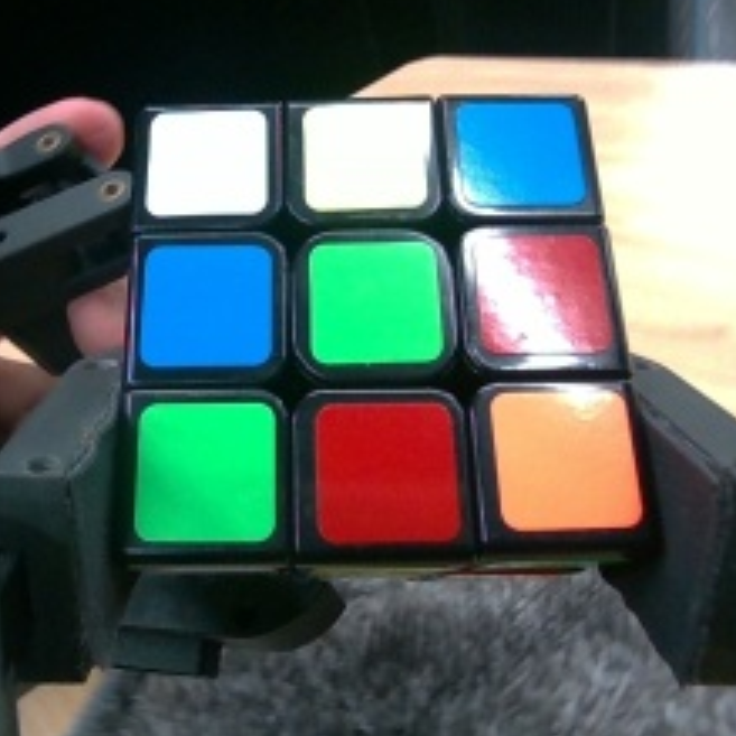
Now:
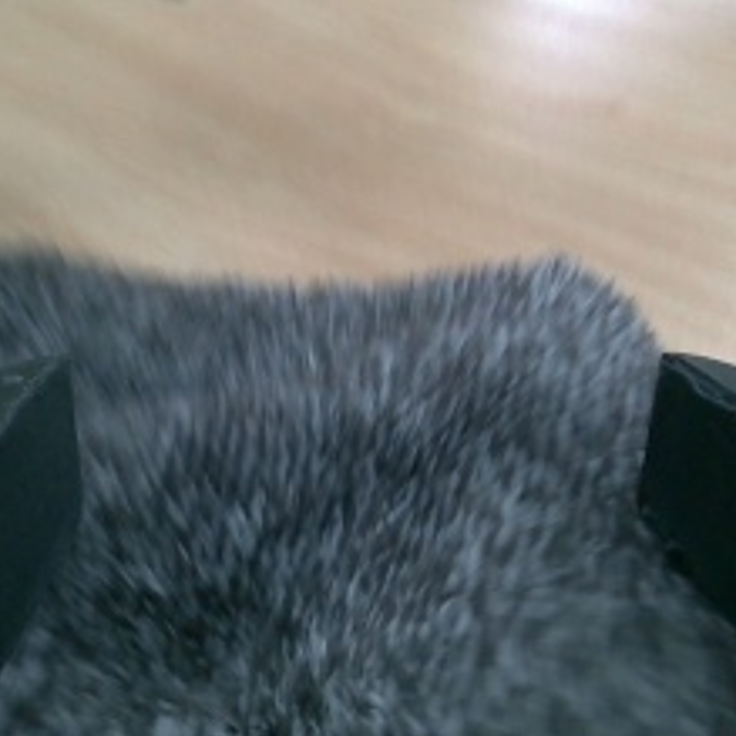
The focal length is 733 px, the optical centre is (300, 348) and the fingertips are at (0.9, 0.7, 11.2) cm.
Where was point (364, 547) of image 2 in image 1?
[499, 703]
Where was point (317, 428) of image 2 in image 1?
[463, 620]
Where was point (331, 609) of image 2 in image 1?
out of view
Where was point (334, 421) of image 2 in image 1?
[474, 615]
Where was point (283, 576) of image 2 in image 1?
[447, 722]
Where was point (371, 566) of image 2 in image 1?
[504, 716]
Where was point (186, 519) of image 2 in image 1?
[382, 682]
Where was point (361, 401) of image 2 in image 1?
[491, 601]
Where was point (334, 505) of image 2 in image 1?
[477, 674]
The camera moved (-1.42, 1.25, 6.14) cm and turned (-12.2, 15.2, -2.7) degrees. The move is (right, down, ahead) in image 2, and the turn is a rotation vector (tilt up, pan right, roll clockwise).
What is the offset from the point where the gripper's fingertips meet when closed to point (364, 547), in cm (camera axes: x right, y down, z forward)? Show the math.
In image 1: (499, 703)
Lens distortion: small
Without the rotation = (499, 703) rotated by (12.2, -15.2, 2.7) degrees = (281, 521)
Parallax in x = 281 − 364 = -83 px
Pixels from centre = 281 − 300 = -19 px
Depth = (focal length × move right − pixels from centre × move ahead) / parallax = (733 × (-1.42) − (-19) × 6.14) / (-83) = (-1040.86 − (-116.66)) / (-83) = -924.2 / (-83) = 11.1 cm
Right of the camera = (x − centre x) × depth / focal length = (364 − 300) × 11.1 / 733 = 1.0 cm
Down from the camera = (y − centre y) × depth / focal length = (547 − 348) × 11.1 / 733 = 3.0 cm
Offset = (right, down, depth) − fingertips = (1.0, 3.0, 11.1) − (0.9, 0.7, 11.2) = (0.1, 2.3, -0.1) cm
If I closed now, would that point be between the fingertips? no
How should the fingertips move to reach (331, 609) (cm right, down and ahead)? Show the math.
In image 1: out of view, so can't triangulate
Depth ≈ 11.1 cm
Right of the camera = (x − centre x) × depth / focal length = (331 − 300) × 11.1 / 733 = 0.5 cm
Down from the camera = (y − centre y) × depth / focal length = (609 − 348) × 11.1 / 733 = 4.0 cm
Offset = (right, down, depth) − fingertips = (0.5, 4.0, 11.1) − (0.9, 0.7, 11.2) = (-0.4, 3.3, -0.1) cm
If I closed now, would that point be between the fingertips? no
